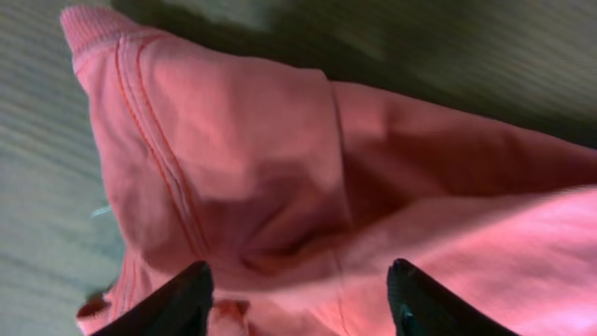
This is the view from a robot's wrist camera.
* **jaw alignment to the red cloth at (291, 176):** Left by 0 centimeters; up by 1 centimeter.
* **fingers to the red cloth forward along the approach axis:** 5 centimeters.
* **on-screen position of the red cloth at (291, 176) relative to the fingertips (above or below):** Above.
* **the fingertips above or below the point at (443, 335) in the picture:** Above.
